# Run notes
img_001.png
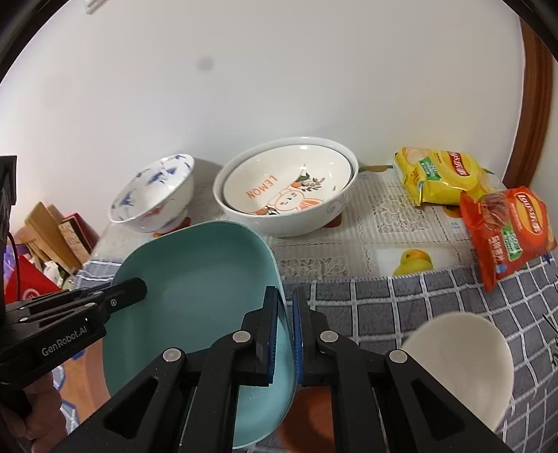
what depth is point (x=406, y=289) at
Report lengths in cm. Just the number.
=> 20.2
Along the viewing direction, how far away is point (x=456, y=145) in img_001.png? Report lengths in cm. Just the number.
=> 31.8
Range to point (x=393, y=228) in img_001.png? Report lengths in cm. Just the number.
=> 26.9
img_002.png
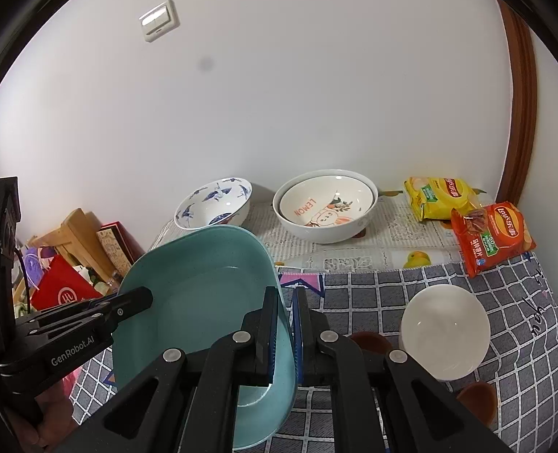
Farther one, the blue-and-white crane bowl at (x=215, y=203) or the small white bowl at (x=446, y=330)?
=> blue-and-white crane bowl
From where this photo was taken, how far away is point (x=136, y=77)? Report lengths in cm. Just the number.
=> 37.7
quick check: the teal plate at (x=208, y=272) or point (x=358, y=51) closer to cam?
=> teal plate at (x=208, y=272)
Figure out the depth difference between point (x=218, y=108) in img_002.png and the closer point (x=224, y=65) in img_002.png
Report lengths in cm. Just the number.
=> 6.4
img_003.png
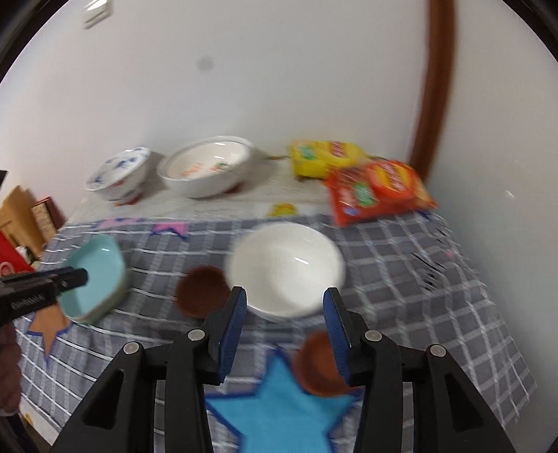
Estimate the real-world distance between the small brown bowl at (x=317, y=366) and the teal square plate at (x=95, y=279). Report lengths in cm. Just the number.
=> 35.5
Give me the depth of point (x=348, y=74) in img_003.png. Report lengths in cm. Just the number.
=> 41.0
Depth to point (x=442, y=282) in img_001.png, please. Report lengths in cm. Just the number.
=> 19.4
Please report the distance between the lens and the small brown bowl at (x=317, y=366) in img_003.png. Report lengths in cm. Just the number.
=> 19.3
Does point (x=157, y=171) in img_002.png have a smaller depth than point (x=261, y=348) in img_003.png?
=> no
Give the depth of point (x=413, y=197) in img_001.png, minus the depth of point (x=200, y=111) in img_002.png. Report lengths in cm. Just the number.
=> -15.9
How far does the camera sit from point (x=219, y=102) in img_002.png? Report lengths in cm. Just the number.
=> 41.8
